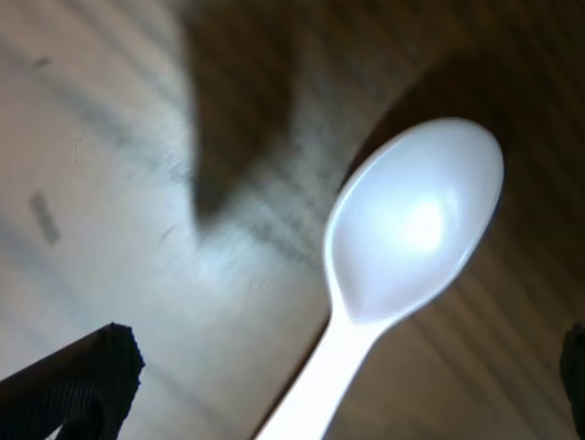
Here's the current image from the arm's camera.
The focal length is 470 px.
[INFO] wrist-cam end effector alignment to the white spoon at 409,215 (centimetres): 1.5 right, then 2.0 up
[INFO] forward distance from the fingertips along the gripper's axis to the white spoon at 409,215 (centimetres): 2.0
